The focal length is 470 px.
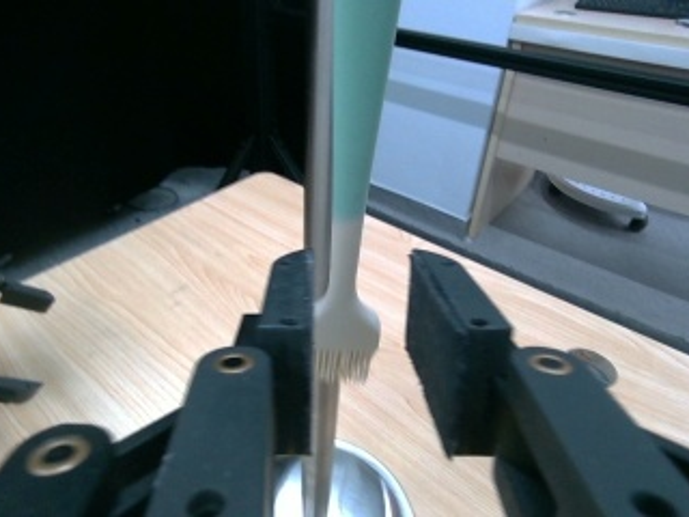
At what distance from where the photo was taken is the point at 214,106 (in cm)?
186.8

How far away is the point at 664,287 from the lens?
1.58 metres

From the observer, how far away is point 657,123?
1283 millimetres

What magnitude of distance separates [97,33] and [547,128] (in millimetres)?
1393

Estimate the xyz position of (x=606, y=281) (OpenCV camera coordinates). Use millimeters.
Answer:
(868, 75, 1594)

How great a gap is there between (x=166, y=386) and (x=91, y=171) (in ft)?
4.40

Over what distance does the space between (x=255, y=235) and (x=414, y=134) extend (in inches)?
46.88

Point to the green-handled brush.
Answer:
(347,194)

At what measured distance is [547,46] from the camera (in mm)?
1319

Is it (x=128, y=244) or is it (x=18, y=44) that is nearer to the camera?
(x=128, y=244)

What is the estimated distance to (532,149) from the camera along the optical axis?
4.942 ft

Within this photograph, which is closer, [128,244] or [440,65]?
[128,244]

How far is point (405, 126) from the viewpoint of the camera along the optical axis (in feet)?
5.54

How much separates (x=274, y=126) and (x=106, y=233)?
2.297ft

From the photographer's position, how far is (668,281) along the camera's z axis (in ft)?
5.29

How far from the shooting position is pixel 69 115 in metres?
1.39

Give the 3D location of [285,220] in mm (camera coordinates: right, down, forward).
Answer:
(-85, -54, 663)

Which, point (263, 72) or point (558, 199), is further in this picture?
point (558, 199)
